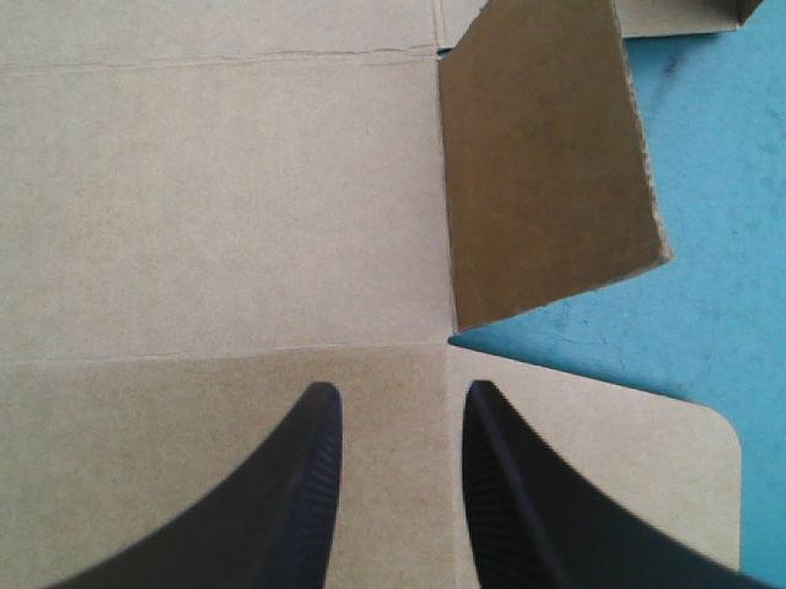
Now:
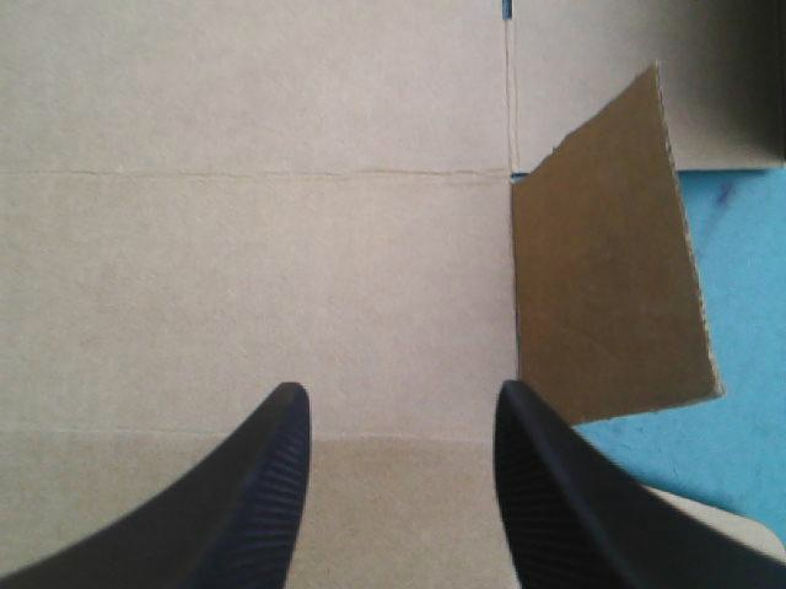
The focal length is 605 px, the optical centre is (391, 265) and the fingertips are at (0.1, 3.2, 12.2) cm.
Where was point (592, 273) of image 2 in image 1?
[525, 144]
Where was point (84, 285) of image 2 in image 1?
out of view
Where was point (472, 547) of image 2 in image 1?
[408, 456]
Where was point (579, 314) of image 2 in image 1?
[512, 195]
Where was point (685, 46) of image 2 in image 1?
out of view
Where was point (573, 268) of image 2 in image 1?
[505, 144]
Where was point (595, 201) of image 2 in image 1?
[526, 60]
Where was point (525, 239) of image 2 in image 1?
[453, 121]
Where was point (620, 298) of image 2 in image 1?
[556, 168]
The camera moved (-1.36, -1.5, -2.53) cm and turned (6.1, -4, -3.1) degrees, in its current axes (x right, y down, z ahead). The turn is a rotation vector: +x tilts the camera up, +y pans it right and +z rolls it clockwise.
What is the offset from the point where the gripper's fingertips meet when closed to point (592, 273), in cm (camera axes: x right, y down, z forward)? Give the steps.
Match in image 1: (525, 144)
Lens distortion: small
Without the rotation = (525, 144) rotated by (-6.1, 4, 3.1) degrees = (572, 217)
Parallax in y = 217 − 273 = -56 px
Pixels from centre = 217 − 265 = -48 px
Depth = (focal length × move down − pixels from centre × move ahead) / parallax = (605 × (-1.5) − (-48) × (-2.53)) / (-56) = (-907.5 − 121.44) / (-56) = -1028.94 / (-56) = 18.4 cm
Right of the camera = (x − centre x) × depth / focal length = (592 − 391) × 18.4 / 605 = 6.1 cm
Down from the camera = (y − centre y) × depth / focal length = (273 − 265) × 18.4 / 605 = 0.2 cm
Offset = (right, down, depth) − fingertips = (6.1, 0.2, 18.4) − (0.1, 3.2, 12.2) = (6.0, -3.0, 6.2) cm
Between the fingers? no
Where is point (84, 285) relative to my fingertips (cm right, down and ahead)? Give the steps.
Match in image 1: out of view, so can't triangulate
Depth ≈ 24.3 cm
Right of the camera = (x − centre x) × depth / focal length = (84 − 391) × 24.3 / 605 = -12.3 cm
Down from the camera = (y − centre y) × depth / focal length = (285 − 265) × 24.3 / 605 = 0.8 cm
Offset = (right, down, depth) − fingertips = (-12.3, 0.8, 24.3) − (0.1, 3.2, 12.2) = (-12.4, -2.4, 12.1) cm
Between the fingers? no
